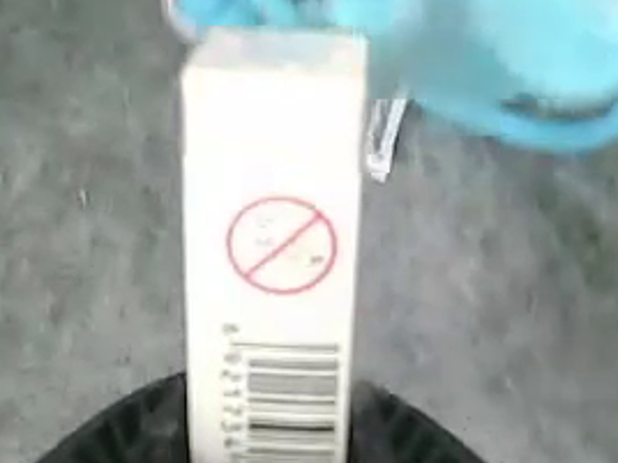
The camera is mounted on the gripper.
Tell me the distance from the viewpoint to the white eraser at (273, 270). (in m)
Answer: 0.103 m
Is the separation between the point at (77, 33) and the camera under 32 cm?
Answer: yes
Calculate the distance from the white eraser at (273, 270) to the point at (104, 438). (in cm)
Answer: 2.9 cm
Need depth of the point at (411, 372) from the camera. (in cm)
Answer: 22.3 cm
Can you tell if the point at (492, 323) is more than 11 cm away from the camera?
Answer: yes
